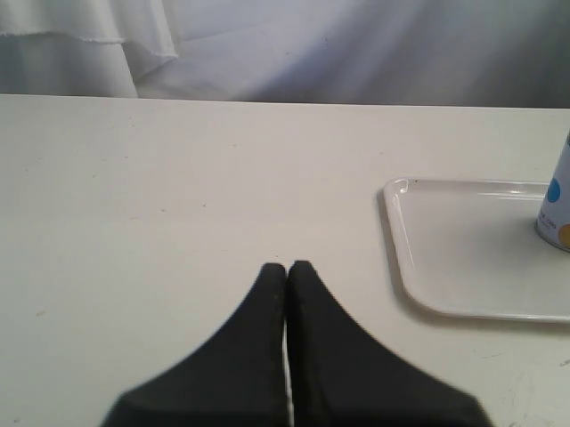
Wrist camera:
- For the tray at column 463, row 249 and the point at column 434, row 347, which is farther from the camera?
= tray at column 463, row 249
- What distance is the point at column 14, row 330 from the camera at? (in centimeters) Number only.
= 33.2
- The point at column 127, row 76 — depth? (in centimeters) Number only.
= 87.6
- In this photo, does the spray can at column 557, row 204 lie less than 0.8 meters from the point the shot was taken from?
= Yes
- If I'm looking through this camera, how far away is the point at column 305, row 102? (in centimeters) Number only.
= 91.5
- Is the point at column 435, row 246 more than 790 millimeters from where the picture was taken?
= No
